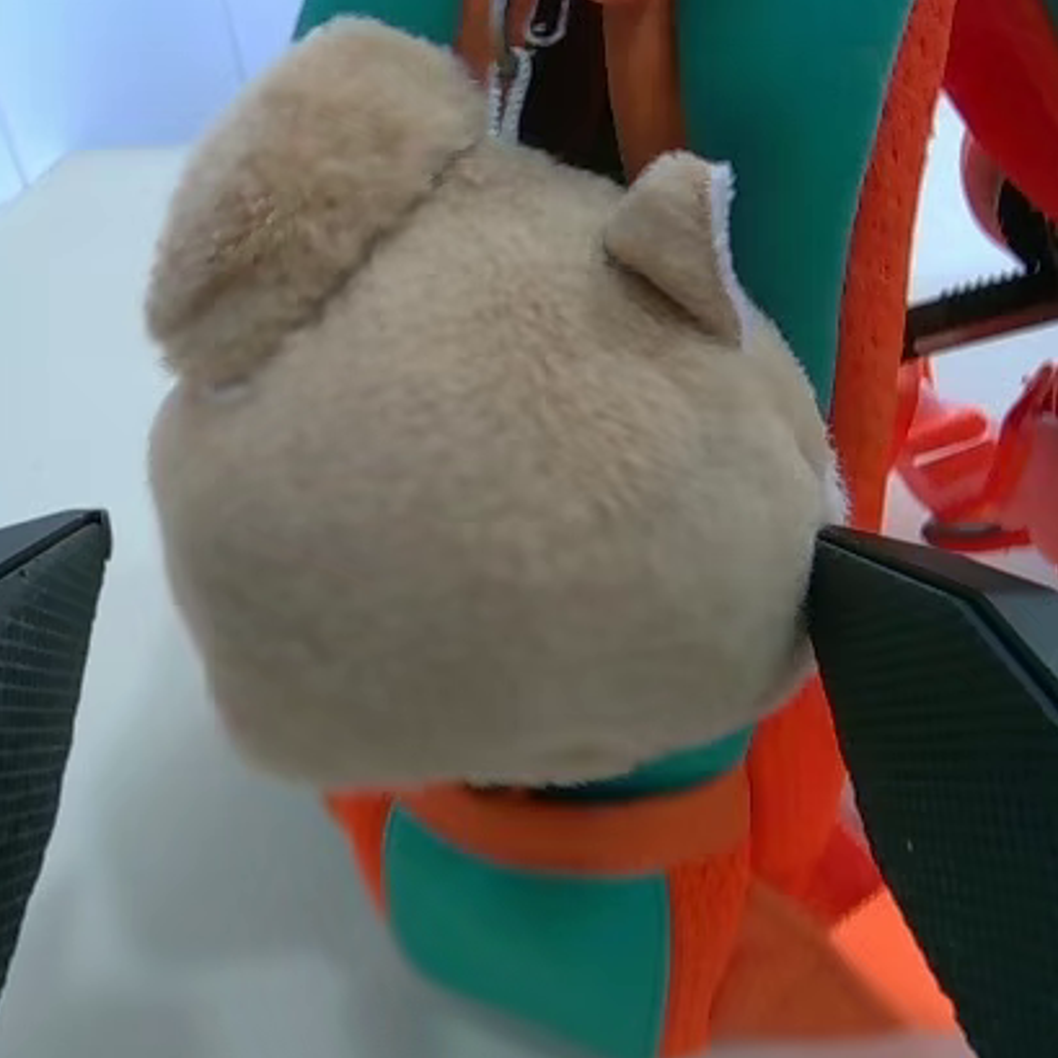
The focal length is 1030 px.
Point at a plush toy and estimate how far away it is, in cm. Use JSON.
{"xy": [497, 482], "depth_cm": 9.0}
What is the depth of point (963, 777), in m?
0.076
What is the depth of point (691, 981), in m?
0.161
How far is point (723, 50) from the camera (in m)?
0.108
